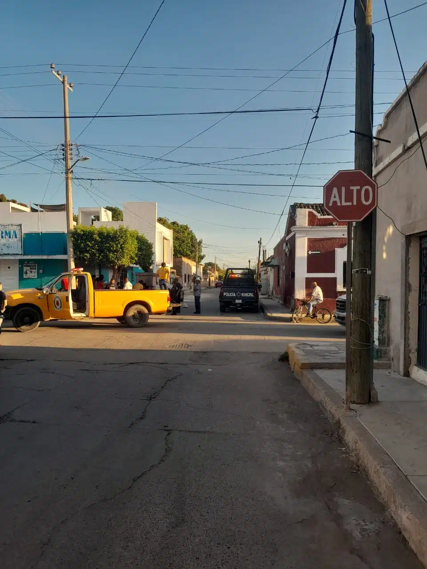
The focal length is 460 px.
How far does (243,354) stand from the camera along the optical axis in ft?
35.4

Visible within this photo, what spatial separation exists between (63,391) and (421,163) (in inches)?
253

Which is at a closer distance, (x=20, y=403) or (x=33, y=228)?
(x=20, y=403)

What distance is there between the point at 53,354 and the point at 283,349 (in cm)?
554

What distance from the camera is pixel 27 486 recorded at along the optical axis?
3742 mm

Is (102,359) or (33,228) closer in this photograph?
(102,359)

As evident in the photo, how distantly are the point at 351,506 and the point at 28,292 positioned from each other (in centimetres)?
1277

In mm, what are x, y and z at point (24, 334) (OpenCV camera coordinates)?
(-5706, 1495, 13781)

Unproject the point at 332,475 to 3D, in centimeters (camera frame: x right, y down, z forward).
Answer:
(106, 171, 409)

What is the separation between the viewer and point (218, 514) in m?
3.36

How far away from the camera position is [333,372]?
308 inches

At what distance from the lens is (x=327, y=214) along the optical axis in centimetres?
2238

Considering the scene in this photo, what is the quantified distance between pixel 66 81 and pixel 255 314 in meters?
14.7

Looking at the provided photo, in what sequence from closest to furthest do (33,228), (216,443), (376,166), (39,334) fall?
1. (216,443)
2. (376,166)
3. (39,334)
4. (33,228)

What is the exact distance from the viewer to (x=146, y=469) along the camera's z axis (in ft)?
13.6

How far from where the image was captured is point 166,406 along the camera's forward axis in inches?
246

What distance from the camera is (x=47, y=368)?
28.3 feet

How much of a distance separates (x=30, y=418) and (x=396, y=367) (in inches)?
230

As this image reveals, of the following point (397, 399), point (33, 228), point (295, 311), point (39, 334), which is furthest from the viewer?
point (33, 228)

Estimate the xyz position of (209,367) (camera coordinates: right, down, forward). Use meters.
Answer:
(-0.08, 1.67, 9.19)

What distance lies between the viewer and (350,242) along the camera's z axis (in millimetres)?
5250

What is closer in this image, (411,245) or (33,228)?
(411,245)

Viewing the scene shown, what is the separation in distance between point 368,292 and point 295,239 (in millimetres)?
16571
